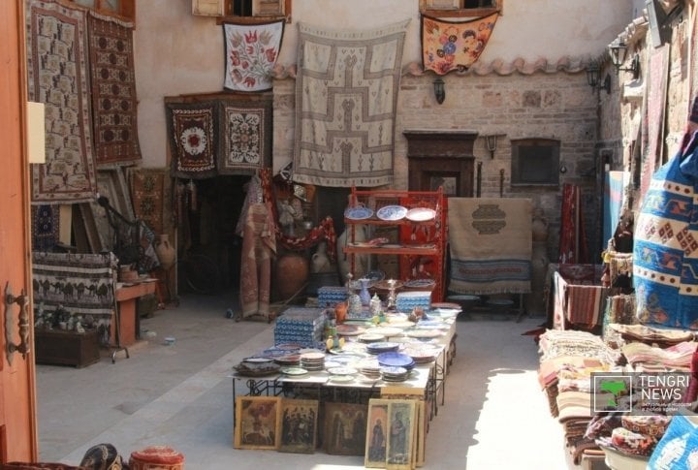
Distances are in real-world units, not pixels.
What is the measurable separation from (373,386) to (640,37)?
224 inches

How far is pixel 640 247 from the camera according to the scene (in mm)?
4152

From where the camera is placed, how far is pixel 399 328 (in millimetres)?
9492

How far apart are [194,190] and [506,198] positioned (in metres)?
5.42

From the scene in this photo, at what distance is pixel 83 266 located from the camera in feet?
35.7

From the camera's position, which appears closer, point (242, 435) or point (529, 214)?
point (242, 435)

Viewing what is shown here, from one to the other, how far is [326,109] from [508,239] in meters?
3.59

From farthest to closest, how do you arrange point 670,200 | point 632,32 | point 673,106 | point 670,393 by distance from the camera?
1. point 632,32
2. point 673,106
3. point 670,393
4. point 670,200

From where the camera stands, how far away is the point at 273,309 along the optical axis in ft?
45.0

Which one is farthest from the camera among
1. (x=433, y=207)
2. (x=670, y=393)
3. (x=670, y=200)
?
(x=433, y=207)

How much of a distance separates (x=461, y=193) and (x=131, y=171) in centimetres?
544

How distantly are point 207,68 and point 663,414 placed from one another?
1060 cm

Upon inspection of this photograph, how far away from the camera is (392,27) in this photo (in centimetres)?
1420

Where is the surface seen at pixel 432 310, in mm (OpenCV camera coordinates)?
(1005, 906, 10594)

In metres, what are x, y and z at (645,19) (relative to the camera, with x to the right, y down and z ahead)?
(3.22, -2.34, 9.59)

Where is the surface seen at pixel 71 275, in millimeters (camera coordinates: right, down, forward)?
(-3435, 504, 10930)

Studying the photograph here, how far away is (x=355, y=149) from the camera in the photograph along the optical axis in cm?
1421

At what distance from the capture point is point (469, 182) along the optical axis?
14.0m

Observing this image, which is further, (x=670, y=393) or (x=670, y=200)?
(x=670, y=393)

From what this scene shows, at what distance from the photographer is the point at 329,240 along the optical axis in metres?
14.1

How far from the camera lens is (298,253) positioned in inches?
562

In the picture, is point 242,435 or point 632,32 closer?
point 242,435

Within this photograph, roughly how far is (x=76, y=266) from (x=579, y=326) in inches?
240
